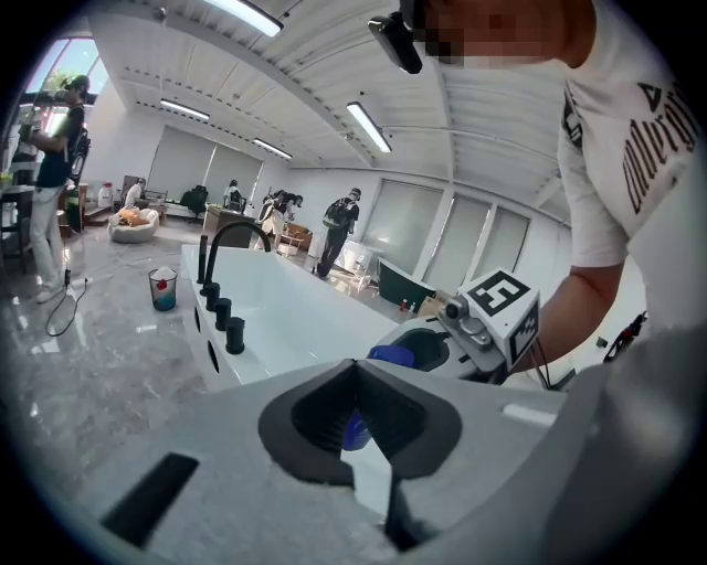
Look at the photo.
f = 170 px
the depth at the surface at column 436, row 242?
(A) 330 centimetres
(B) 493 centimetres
A
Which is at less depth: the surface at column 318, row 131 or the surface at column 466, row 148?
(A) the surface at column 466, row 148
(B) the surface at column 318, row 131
A
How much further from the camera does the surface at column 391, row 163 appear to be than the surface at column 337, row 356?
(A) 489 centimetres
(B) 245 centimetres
B
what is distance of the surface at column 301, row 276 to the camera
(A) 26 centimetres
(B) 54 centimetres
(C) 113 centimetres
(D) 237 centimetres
C
